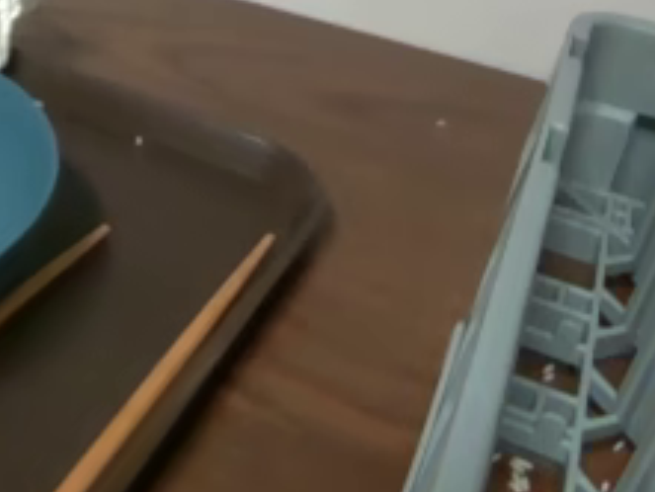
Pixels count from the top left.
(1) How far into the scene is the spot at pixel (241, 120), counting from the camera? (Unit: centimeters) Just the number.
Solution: 50.5
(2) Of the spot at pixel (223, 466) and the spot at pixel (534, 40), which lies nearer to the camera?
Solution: spot at pixel (223, 466)
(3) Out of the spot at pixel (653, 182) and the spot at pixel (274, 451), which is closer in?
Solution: spot at pixel (274, 451)
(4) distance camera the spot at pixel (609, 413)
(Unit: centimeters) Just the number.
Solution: 35.9
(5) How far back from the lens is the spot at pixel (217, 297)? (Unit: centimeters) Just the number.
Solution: 37.6
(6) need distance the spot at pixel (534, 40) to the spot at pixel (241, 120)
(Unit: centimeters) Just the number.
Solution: 20.9
